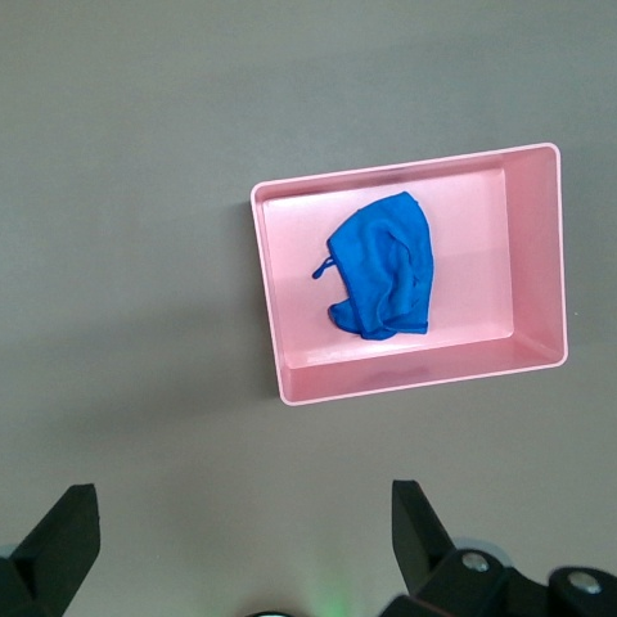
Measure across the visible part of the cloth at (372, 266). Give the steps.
Real size ≈ 15.9 cm
Endpoints: (364, 207), (383, 338)
Size in pixels = sqrt((383 - 364)^2 + (338 - 207)^2) = 132 px
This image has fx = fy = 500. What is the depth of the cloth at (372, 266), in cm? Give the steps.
Depth = focal length * real size / size in pixels = 500 * 15.9 / 132 = 60.2 cm
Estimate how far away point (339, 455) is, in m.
0.661
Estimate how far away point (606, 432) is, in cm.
66.5
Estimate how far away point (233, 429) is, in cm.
65.0
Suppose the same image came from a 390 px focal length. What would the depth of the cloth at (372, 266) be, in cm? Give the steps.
Depth = focal length * real size / size in pixels = 390 * 15.9 / 132 = 47.0 cm
